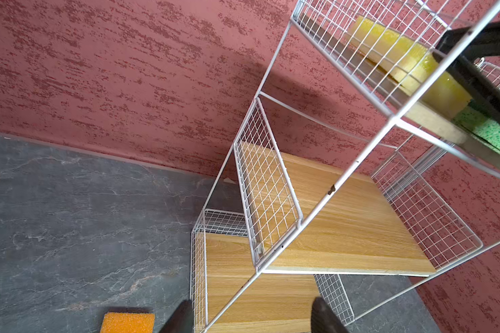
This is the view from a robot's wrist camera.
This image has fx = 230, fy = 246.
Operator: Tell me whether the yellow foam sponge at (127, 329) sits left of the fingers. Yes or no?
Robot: Yes
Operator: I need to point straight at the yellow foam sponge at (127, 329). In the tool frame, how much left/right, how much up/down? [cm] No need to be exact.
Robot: 17 cm to the left, then 23 cm down
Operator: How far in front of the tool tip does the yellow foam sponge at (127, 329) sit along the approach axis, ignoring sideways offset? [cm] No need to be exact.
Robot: 14 cm
